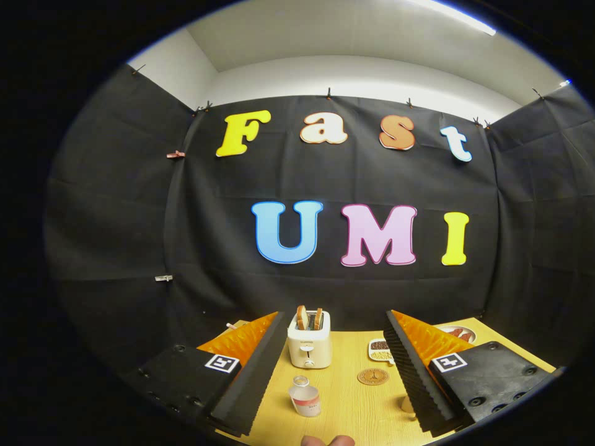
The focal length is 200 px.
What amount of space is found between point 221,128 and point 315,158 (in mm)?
591

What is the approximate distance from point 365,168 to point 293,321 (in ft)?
2.505

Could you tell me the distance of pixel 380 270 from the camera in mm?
786

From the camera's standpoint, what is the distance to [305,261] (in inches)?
32.64

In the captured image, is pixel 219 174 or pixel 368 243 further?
pixel 219 174

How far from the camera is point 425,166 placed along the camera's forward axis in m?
0.817

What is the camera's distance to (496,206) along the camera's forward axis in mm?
737

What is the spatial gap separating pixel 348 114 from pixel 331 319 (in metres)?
1.143

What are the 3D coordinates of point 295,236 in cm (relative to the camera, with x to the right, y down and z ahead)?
(-1.0, 6.3, 84.6)

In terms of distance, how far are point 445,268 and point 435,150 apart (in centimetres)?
71.1

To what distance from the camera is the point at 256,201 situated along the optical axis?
88.5 centimetres

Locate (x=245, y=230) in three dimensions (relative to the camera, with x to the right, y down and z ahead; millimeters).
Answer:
(-229, 34, 875)

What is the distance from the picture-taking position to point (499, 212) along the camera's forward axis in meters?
0.722

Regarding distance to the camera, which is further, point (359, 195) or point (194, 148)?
point (194, 148)

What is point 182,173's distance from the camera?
95.2cm

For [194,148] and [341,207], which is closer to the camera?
[341,207]

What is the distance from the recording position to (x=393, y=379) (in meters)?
0.342

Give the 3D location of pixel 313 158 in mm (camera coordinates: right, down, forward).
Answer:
(64, -337, 880)

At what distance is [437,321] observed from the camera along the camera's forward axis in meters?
0.717

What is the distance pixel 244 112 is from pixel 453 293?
1.572 m

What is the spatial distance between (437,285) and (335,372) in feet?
2.197
